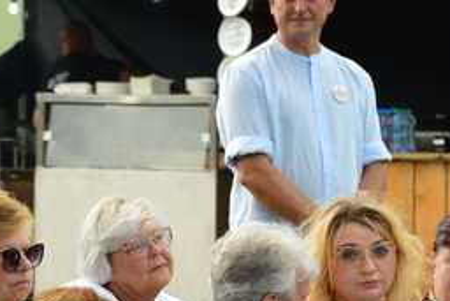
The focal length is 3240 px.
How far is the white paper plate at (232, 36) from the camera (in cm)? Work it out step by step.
Edge pixels: (234, 16), (234, 57)
Real size ≈ 25.0 cm
Apparent size = 57 - 16 = 41 px
Depth = focal length * real size / apparent size = 3240 * 25.0 / 41 = 1975.6 cm
